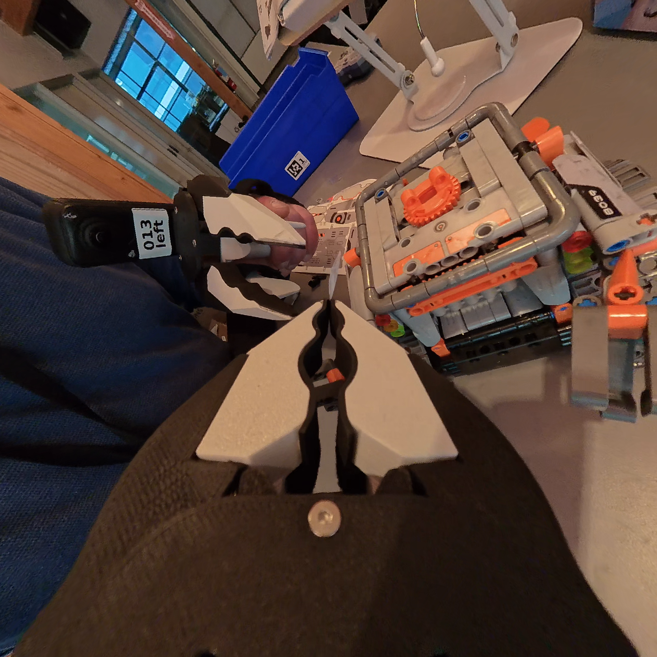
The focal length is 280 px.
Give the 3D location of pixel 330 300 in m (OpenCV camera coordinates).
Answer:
(0.001, -0.013, 0.135)

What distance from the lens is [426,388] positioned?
82mm

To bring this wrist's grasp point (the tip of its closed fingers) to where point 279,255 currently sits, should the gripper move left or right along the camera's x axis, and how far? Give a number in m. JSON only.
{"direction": "left", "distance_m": 0.045}

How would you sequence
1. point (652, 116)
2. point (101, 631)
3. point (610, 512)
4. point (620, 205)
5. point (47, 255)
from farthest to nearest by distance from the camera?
point (47, 255) > point (652, 116) > point (610, 512) > point (620, 205) > point (101, 631)

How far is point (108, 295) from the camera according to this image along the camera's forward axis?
29.6 cm

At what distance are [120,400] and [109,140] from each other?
15.366 ft

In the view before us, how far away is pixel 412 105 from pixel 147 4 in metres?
5.222

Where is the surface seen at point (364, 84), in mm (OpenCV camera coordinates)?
(69, -463, 523)

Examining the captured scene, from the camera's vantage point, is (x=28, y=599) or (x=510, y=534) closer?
(x=510, y=534)

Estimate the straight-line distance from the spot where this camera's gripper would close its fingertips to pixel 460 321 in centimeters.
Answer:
8.7

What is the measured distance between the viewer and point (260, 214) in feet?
0.532

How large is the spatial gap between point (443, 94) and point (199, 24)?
279.28 inches

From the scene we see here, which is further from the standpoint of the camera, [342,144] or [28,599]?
[342,144]

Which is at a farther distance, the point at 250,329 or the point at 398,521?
the point at 250,329

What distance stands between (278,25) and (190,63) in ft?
16.724

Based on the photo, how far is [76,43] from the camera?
4063 mm

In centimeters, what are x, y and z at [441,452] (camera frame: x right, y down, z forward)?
(2.7, 2.9, 6.5)

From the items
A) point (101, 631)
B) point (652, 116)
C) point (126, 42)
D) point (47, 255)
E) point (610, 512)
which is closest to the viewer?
point (101, 631)

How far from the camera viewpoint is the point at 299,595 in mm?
41

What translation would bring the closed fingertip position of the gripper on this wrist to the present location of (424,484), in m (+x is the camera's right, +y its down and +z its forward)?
(0.020, 0.048, -0.094)

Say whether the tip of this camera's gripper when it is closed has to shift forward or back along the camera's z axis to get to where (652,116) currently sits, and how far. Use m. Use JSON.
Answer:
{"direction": "forward", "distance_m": 0.037}

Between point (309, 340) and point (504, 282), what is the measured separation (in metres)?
0.090

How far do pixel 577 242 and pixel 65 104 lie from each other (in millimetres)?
4911

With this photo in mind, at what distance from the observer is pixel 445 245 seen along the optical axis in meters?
0.122

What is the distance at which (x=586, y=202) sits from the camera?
0.100 m

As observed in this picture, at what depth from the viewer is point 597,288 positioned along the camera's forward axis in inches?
5.11

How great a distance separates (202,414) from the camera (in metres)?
0.073
